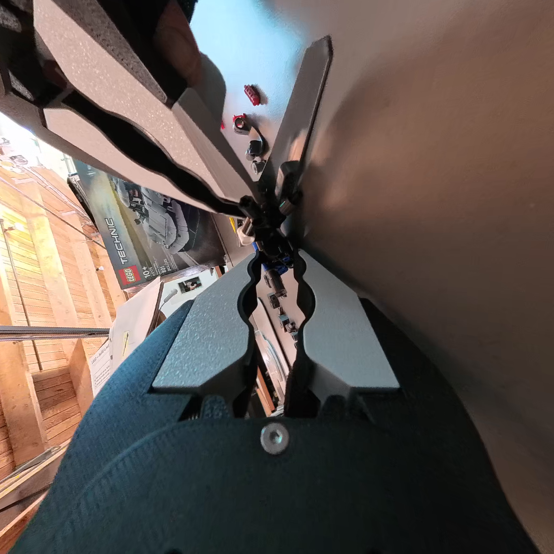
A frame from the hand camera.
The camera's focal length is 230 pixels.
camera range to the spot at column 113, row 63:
78 millimeters.
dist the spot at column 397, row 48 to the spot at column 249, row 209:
71 millimeters.
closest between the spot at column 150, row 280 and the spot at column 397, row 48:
The spot at column 397, row 48.
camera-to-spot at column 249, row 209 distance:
108 millimeters.
